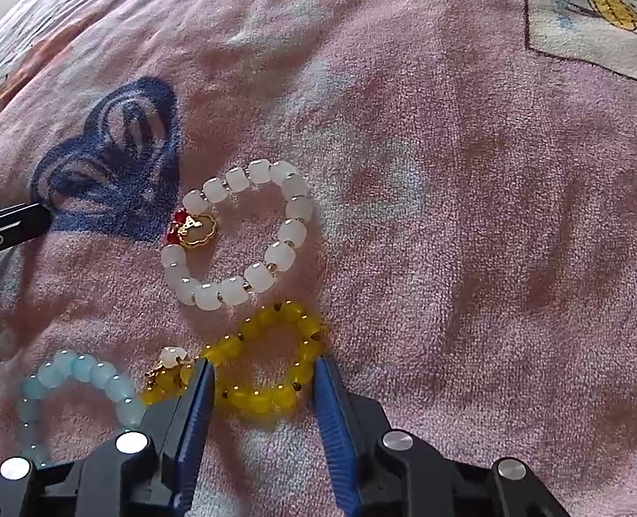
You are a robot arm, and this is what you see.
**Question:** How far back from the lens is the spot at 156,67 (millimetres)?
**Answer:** 205 millimetres or so.

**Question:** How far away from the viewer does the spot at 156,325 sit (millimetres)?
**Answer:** Depth: 139 millimetres.

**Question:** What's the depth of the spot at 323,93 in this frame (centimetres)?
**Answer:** Roughly 16 centimetres.

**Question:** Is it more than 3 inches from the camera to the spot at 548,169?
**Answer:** Yes.

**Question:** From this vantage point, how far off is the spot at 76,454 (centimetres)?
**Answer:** About 12 centimetres from the camera.

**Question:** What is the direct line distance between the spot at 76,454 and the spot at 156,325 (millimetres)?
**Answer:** Roughly 63 millimetres.

